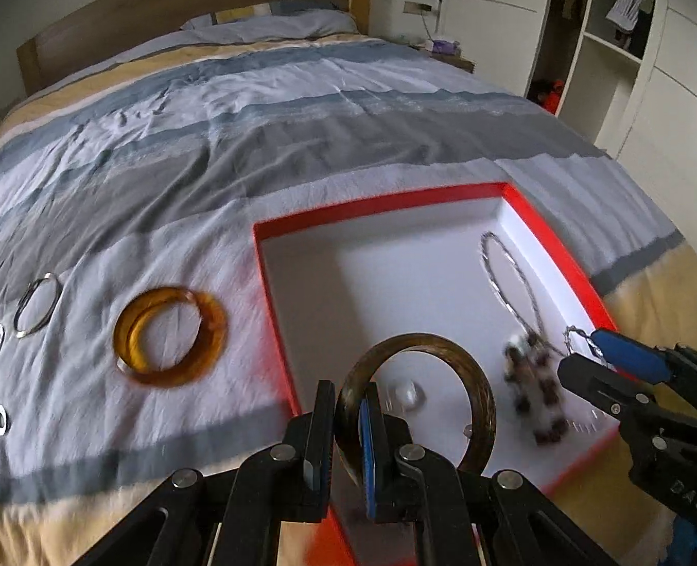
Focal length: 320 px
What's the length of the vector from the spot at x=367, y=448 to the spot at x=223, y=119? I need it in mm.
473 mm
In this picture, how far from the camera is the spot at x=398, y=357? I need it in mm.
182 mm
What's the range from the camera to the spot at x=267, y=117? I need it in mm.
390 mm
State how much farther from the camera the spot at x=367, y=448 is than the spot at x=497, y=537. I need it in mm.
33 mm
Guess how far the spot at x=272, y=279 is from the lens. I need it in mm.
207 mm
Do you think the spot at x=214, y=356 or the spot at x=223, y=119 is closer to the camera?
the spot at x=214, y=356
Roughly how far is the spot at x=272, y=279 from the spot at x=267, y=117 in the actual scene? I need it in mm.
301 mm
